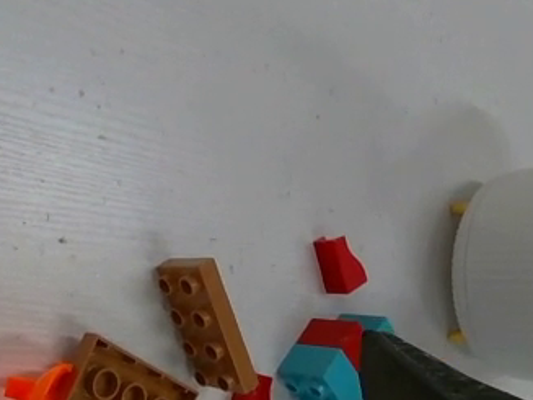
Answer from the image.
1. How long does the red block @ 343,273 measure from end to end? Give it in millimeters.
31 millimetres
2. Any idea how wide the red block @ 343,273 is? Give it in millimeters.
21 millimetres
3. I'm wondering how far the red block @ 343,273 is from the brown lego @ 191,283. Give it in millimeters.
115 millimetres
4. Longest visible extent of the brown lego @ 191,283? Give it in millimeters.
62 millimetres
5. What is the depth value of the red block @ 343,273? Give it in millimeters.
350 millimetres
